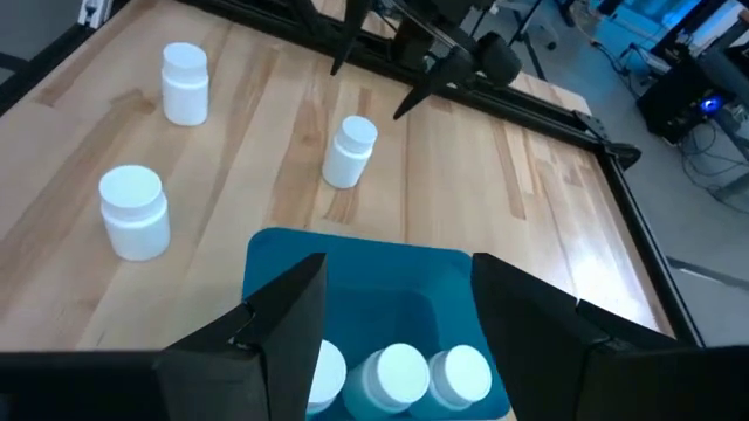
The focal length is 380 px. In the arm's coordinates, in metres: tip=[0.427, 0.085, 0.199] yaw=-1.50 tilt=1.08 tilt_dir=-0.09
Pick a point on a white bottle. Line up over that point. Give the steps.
White bottle: pixel (134, 199)
Spot straight below the gripper: (323, 391)
Error right in the image ≈ -0.133 m
Error up in the image ≈ 0.105 m
Image right, in the arm's axes = (cos(yaw), sin(yaw)) = (cos(-1.50), sin(-1.50)) = (0.071, -0.997)
Image up, in the arm's axes = (-sin(yaw), cos(yaw)) = (0.997, 0.071)
Move = error right × image right + error up × image up = -0.133 × (0.071, -0.997) + 0.105 × (0.997, 0.071) = (0.095, 0.140) m
Goal = tip + move = (0.427, 0.085) + (0.095, 0.140) = (0.522, 0.225) m
Distance to move = √(0.095² + 0.140²) = 0.169 m
Already lined up (within 0.02 m)? 0.169 ≥ 0.02, so no
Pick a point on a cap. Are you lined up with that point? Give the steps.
Cap: pixel (185, 59)
Spot straight below the gripper: (323, 391)
Error right in the image ≈ -0.150 m
Error up in the image ≈ 0.264 m
Image right, in the arm's axes = (cos(yaw), sin(yaw)) = (cos(-1.50), sin(-1.50)) = (0.071, -0.997)
Image up, in the arm's axes = (-sin(yaw), cos(yaw)) = (0.997, 0.071)
Move = error right × image right + error up × image up = -0.150 × (0.071, -0.997) + 0.264 × (0.997, 0.071) = (0.253, 0.168) m
Goal = tip + move = (0.427, 0.085) + (0.253, 0.168) = (0.680, 0.253) m
Distance to move = √(0.253² + 0.168²) = 0.304 m
Lined up (within 0.02 m)? 0.304 ≥ 0.02, so no
